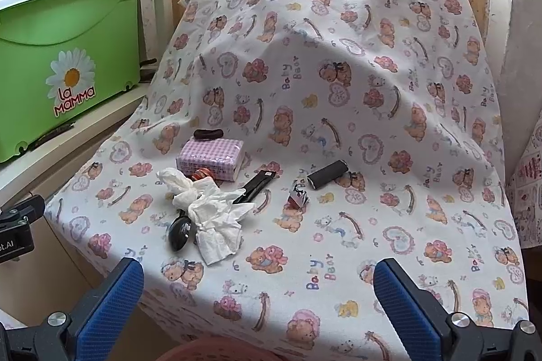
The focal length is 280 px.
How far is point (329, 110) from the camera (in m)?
0.32
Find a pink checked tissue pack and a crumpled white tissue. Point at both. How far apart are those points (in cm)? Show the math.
Pink checked tissue pack: pixel (210, 156), depth ≈ 31.6 cm
Crumpled white tissue: pixel (214, 212), depth ≈ 25.3 cm
Difference in the image plane ≈ 5.9 cm
Depth difference = 31.6 − 25.3 = 6.3 cm
Total distance = √(difference in the image plane² + depth difference²) = √(5.9² + 6.3²) = 8.6 cm
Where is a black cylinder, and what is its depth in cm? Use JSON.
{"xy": [327, 173], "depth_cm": 31.2}
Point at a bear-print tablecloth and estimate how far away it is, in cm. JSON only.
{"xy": [349, 245], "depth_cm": 24.2}
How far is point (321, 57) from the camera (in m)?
0.29
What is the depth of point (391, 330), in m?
0.17
